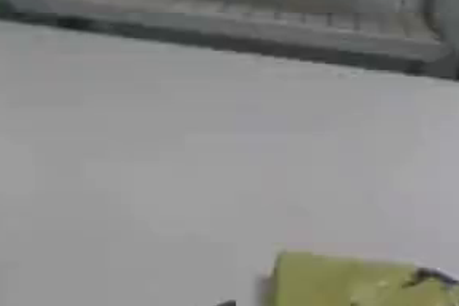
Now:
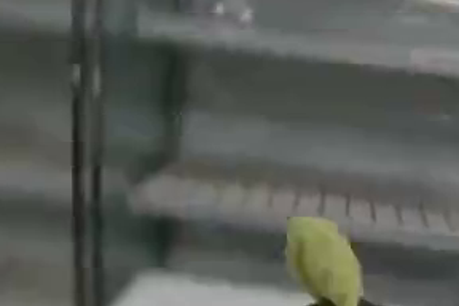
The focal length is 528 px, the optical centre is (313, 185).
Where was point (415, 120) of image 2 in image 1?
out of view
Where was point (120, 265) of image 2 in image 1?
hidden
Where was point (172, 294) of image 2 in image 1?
out of view
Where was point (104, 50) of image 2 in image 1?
out of view
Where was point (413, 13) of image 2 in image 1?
out of view
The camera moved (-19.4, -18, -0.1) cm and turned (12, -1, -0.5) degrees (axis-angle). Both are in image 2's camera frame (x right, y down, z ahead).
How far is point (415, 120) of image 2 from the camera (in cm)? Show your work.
In image 1: out of view, so can't triangulate
Estimated depth ≈ 142.5 cm
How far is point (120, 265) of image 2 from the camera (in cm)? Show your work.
In image 1: hidden, so can't triangulate
Estimated depth ≈ 117.0 cm
